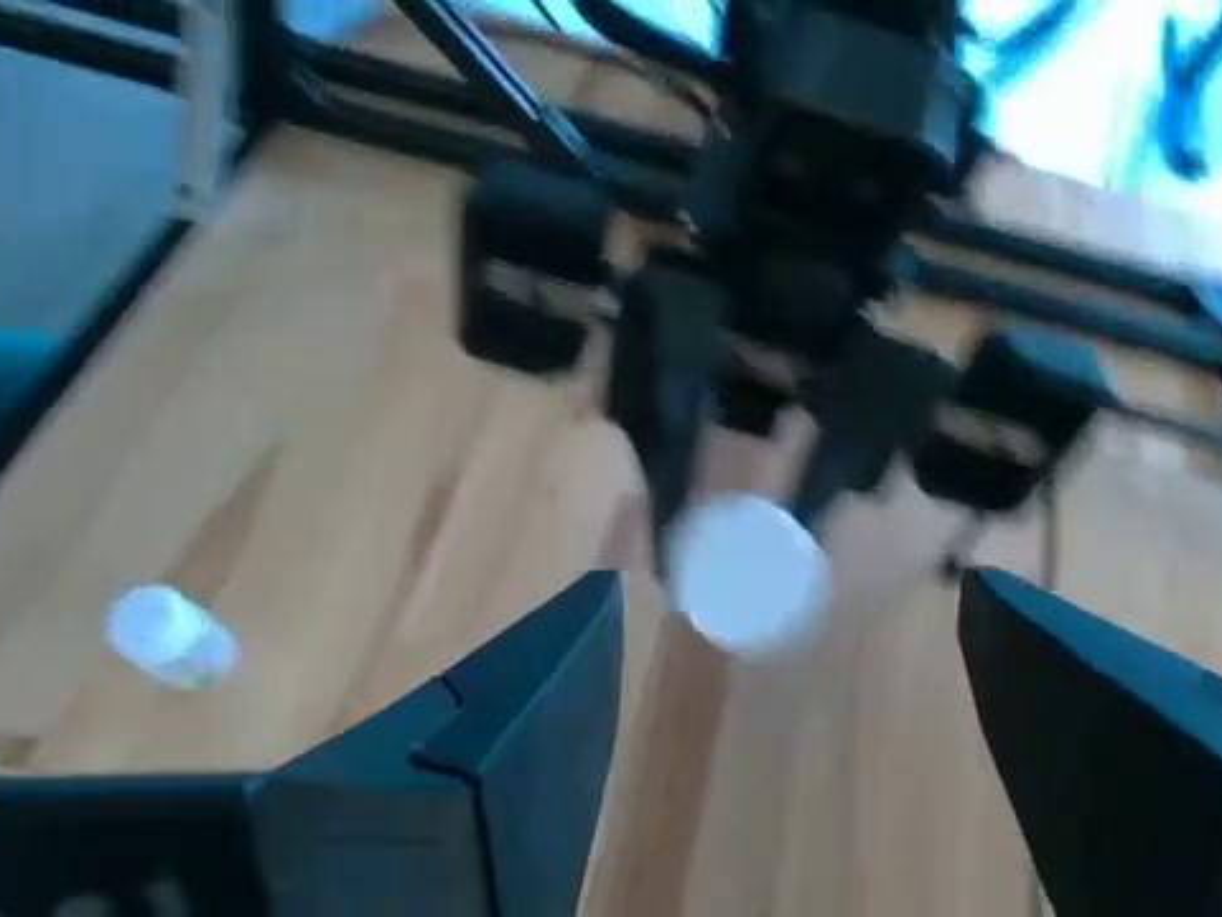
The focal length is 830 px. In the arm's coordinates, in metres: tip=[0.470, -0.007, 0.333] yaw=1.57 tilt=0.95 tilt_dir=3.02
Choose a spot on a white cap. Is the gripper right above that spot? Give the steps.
White cap: at (747, 584)
Spot straight below the gripper: (635, 880)
Gap right in the image ~ 0.004 m
Gap up in the image ~ 0.029 m
Image right, in the arm's axes = (cos(yaw), sin(yaw)) = (cos(1.57), sin(1.57)) = (0.001, 1.000)
Image up, in the arm's axes = (-sin(yaw), cos(yaw)) = (-1.000, 0.001)
Move = gap right * image right + gap up * image up = 0.004 * (0.001, 1.000) + 0.029 * (-1.000, 0.001) = (-0.029, 0.004) m
New position = tip + move = (0.470, -0.007) + (-0.029, 0.004) = (0.441, -0.003) m
Length of the move = sqrt((-0.029)**2 + 0.004**2) = 0.029 m
Lined up (within 0.02 m)? 0.029 >= 0.02, so no
